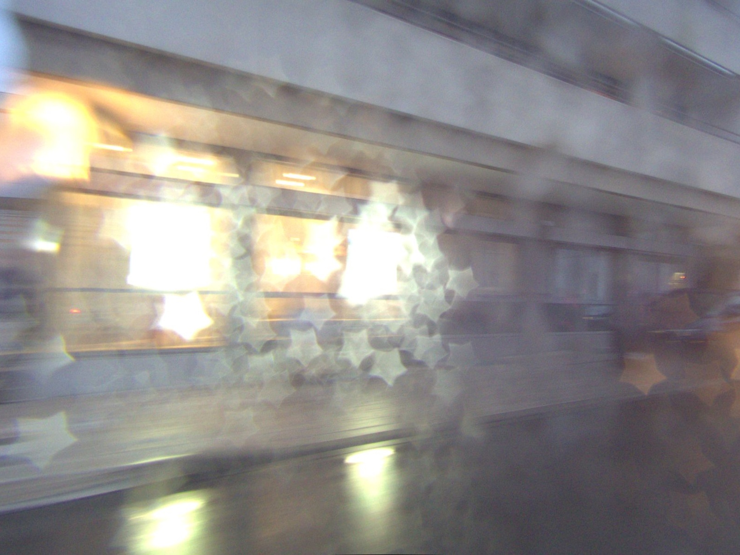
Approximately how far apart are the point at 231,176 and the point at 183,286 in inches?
70.8

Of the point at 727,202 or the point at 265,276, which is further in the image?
the point at 727,202

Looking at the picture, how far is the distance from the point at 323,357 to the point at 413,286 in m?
2.41

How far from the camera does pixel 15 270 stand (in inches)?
242

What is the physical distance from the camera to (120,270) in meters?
6.65

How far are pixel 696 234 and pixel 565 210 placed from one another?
18.1 ft

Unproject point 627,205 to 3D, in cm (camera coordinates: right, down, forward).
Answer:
(622, -167, 1071)

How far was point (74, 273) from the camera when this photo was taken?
6344mm

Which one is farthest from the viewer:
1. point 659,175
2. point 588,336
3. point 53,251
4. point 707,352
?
point 588,336

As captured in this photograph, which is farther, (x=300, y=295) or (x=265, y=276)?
(x=265, y=276)

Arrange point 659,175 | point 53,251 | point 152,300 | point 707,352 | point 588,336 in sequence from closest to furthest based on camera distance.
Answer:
point 53,251
point 152,300
point 707,352
point 659,175
point 588,336

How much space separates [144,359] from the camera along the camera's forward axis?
6666mm

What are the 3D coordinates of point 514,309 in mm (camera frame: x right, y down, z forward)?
(3286, 697, 10200)

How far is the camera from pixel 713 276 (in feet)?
47.3

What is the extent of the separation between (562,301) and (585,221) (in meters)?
2.31

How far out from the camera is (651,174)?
9606 mm

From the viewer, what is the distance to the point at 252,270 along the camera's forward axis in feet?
24.3

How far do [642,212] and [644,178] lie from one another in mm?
2440

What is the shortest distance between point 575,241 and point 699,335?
3635 mm

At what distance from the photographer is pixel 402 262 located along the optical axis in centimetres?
880

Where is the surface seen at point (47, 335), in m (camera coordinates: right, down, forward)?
(-4.29, 0.75, 6.28)

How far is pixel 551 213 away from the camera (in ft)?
36.4

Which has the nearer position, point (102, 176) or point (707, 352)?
point (102, 176)
